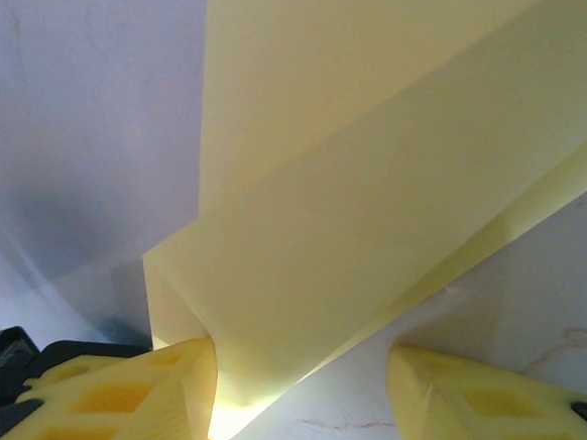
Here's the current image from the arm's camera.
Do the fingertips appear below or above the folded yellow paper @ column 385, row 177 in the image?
below
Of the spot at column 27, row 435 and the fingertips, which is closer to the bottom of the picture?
the spot at column 27, row 435
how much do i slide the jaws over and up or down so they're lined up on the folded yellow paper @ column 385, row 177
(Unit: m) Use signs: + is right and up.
0.014, 0.046
